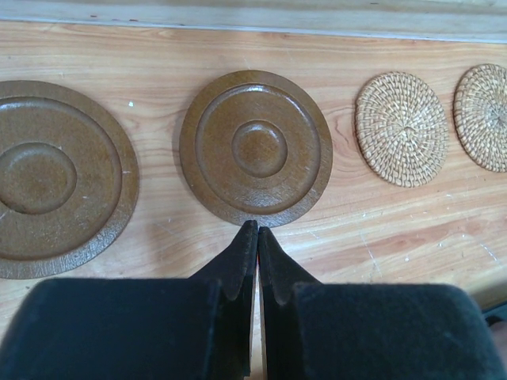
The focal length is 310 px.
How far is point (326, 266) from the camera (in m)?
0.234
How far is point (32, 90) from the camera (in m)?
0.170
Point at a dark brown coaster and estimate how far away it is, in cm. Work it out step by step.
Pixel: (69, 172)
Edge pixels: (69, 89), (69, 269)
Apparent span = 269 - 89 = 180 px
Physical span ≈ 10.2 cm
Distance = focal length · physical span / apparent span = 310 · 10.2 / 180 = 17.6 cm
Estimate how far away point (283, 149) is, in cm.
22.1
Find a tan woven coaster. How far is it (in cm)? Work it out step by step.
Pixel: (402, 131)
Edge pixels: (402, 73), (402, 185)
Apparent span = 185 - 73 = 112 px
Physical span ≈ 9.7 cm
Distance = focal length · physical span / apparent span = 310 · 9.7 / 112 = 26.8 cm
